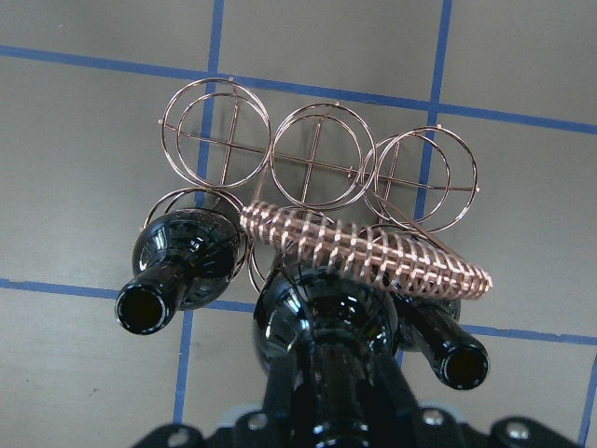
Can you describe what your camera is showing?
I see a copper-coloured wire rack with a coil-wrapped handle and dark bottles in some of its rings, standing on a grey surface marked with blue lines, with my gripper at the bottom edge.
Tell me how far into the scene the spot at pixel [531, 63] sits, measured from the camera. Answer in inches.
18.2 in.
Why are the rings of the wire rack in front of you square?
The rings of the rack are actually round, not square.
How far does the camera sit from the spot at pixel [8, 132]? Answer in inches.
17.3 in.
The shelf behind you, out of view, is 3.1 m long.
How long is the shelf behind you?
3.1 m
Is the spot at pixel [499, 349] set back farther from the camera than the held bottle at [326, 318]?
Yes.
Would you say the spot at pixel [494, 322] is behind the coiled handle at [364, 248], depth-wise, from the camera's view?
Yes.
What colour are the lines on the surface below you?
The lines are blue.
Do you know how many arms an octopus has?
An octopus has eight arms.
